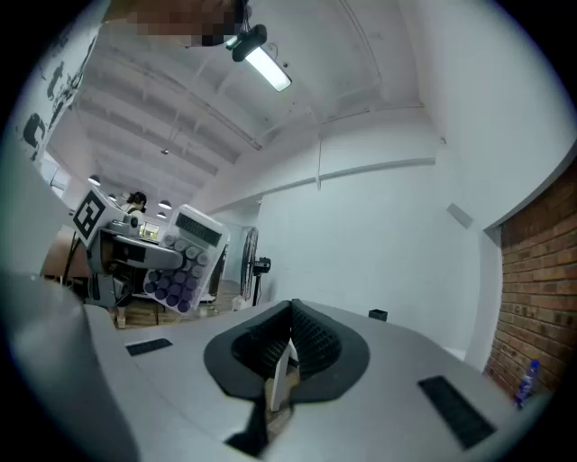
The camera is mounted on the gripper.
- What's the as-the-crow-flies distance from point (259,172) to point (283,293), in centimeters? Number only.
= 241.3
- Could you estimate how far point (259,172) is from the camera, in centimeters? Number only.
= 276.6
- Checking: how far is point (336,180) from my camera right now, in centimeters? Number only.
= 160.8
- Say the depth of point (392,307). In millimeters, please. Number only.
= 880
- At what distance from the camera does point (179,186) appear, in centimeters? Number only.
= 504.2
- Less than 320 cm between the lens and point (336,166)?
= Yes
